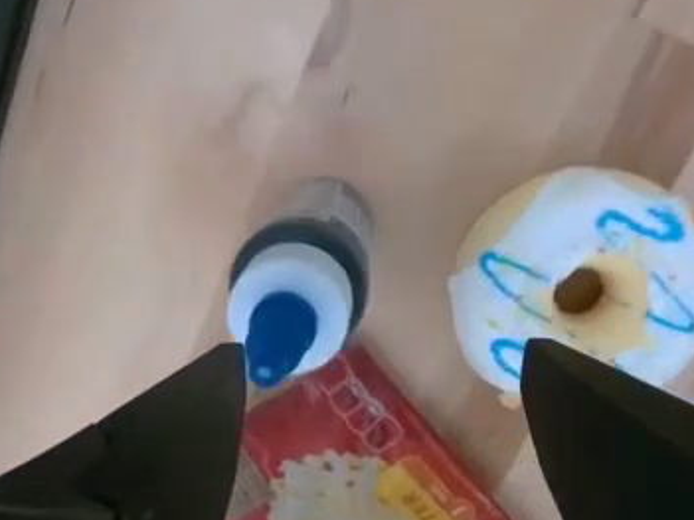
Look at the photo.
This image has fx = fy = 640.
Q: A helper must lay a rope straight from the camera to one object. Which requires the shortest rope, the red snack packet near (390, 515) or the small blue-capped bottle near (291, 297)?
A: the small blue-capped bottle
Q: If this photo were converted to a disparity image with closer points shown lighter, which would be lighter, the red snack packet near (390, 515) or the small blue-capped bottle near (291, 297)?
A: the small blue-capped bottle
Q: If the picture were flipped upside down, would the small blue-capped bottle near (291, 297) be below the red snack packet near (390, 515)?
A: yes
